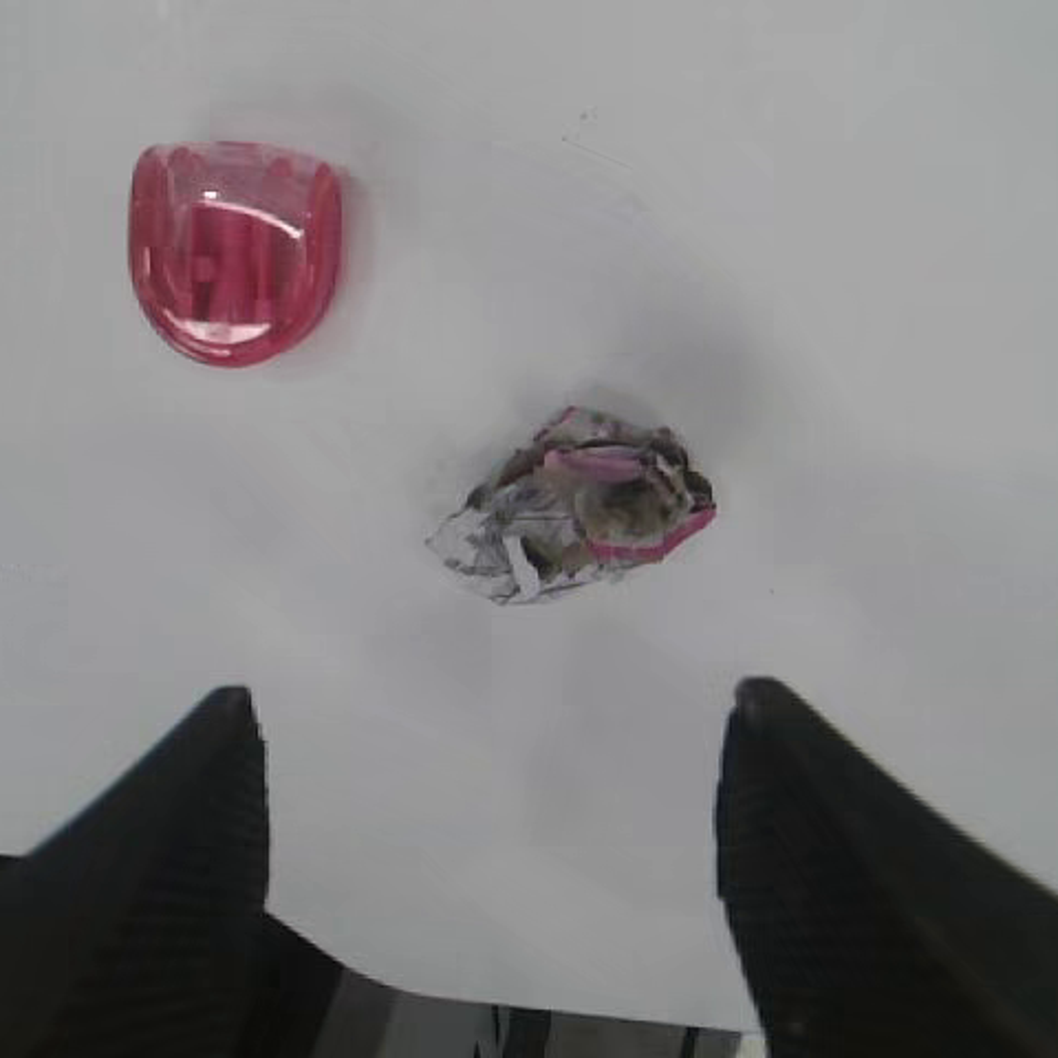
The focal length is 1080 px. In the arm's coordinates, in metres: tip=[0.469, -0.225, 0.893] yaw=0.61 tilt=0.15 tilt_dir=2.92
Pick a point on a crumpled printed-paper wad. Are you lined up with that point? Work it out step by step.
Crumpled printed-paper wad: at (574, 503)
Spot straight below the gripper: (523, 477)
Gap right in the picture ≈ 0.009 m
Gap up in the picture ≈ -0.003 m
Picture right, in the arm's axes = (cos(yaw), sin(yaw)) = (cos(0.61), sin(0.61)) = (0.820, 0.573)
Picture up, in the arm's axes = (-sin(yaw), cos(yaw)) = (-0.573, 0.820)
Move = gap right × picture right + gap up × picture up = 0.009 × (0.820, 0.573) + (-0.003) × (-0.573, 0.820) = (0.009, 0.003) m
Target = tip + move = (0.469, -0.225) + (0.009, 0.003) = (0.478, -0.222) m
Length of the move = √(0.009² + 0.003²) = 0.009 m
Lined up (within 0.02 m)? 0.009 < 0.02, so yes
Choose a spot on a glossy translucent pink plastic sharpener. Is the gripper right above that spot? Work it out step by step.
Glossy translucent pink plastic sharpener: at (232, 247)
Spot straight below the gripper: (523, 477)
Gap right in the picture ≈ -0.054 m
Gap up in the picture ≈ 0.041 m
Picture right, in the arm's axes = (cos(yaw), sin(yaw)) = (cos(0.61), sin(0.61)) = (0.820, 0.573)
Picture up, in the arm's axes = (-sin(yaw), cos(yaw)) = (-0.573, 0.820)
Move = gap right × picture right + gap up × picture up = -0.054 × (0.820, 0.573) + 0.041 × (-0.573, 0.820) = (-0.068, 0.003) m
Target = tip + move = (0.469, -0.225) + (-0.068, 0.003) = (0.401, -0.222) m
Length of the move = √((-0.068)² + 0.003²) = 0.068 m
Lined up (within 0.02 m)? 0.068 ≥ 0.02, so no
